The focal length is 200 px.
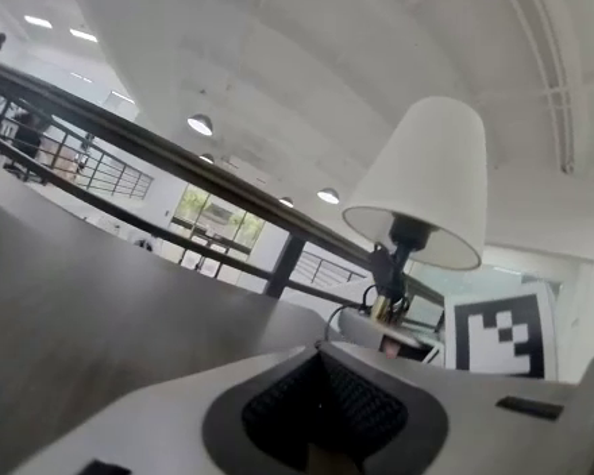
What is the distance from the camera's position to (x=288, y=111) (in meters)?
3.817

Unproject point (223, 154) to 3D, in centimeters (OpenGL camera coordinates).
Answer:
(-218.5, 246.8, -569.8)

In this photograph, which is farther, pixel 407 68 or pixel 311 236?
pixel 407 68

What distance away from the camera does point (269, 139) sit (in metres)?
4.895

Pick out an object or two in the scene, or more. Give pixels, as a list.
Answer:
- lamp [421,181]

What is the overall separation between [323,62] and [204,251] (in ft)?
11.067

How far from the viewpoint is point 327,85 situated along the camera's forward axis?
2936 mm

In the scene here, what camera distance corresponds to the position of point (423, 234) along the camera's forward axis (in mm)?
197

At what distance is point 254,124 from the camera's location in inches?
178.71

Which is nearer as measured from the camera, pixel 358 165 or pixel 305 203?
pixel 358 165

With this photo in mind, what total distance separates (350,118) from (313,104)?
0.719m

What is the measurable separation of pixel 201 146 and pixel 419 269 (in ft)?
22.907

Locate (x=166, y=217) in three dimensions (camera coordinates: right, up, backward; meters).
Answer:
(-3.944, 0.620, -5.644)

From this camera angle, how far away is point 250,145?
5.439 metres

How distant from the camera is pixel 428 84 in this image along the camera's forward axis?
2077mm

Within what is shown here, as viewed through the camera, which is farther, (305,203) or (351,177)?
(305,203)

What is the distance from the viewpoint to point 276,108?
3.834 m

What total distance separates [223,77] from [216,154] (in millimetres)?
2510
